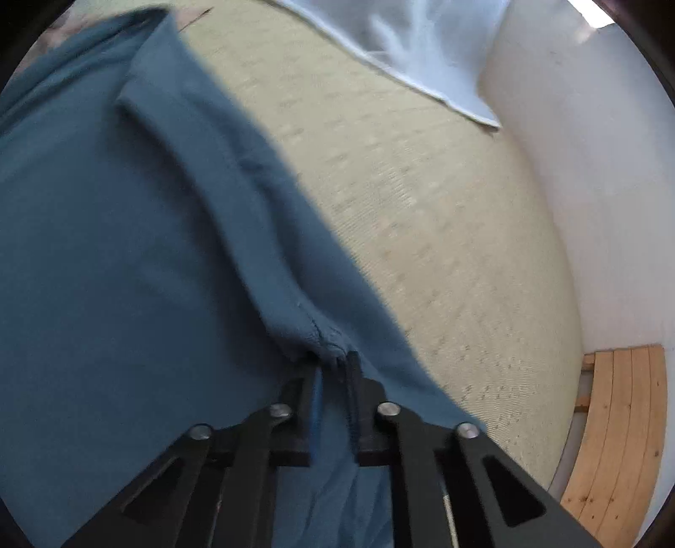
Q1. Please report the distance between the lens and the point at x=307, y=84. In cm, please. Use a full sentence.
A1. From where the picture was taken, the point at x=307, y=84 is about 20.4 centimetres away.

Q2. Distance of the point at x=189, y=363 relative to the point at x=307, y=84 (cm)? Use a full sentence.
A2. Taking depth into account, the point at x=307, y=84 and the point at x=189, y=363 are 27.1 centimetres apart.

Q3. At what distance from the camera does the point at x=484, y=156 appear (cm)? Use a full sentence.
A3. The estimated depth of the point at x=484, y=156 from the camera is 37.9 centimetres.

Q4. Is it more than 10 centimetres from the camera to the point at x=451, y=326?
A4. Yes

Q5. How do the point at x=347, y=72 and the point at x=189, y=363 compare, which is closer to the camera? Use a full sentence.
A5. Measured from the camera, the closer of the point at x=347, y=72 and the point at x=189, y=363 is the point at x=189, y=363.

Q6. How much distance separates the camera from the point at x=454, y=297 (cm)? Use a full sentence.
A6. Seen from the camera, the point at x=454, y=297 lies at a depth of 24.0 centimetres.

